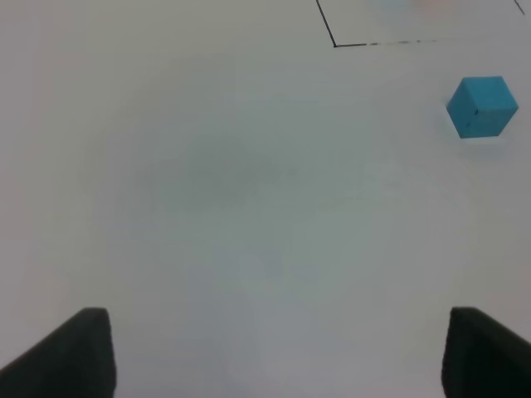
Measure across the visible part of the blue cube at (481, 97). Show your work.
Actual span ≈ 5.0 cm
Edge pixels: (480, 76), (483, 137)
Apparent span = √((483 − 480)² + (137 − 76)²) = 61 px
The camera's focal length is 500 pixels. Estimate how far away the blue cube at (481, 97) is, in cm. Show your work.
Depth = focal length × actual span ÷ apparent span = 500 × 5.0 ÷ 61 = 41.0 cm
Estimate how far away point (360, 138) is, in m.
0.42
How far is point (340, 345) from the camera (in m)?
0.32
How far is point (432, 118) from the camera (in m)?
0.44
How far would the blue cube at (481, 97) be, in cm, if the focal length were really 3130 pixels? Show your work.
Depth = focal length × actual span ÷ apparent span = 3130 × 5.0 ÷ 61 = 256.6 cm
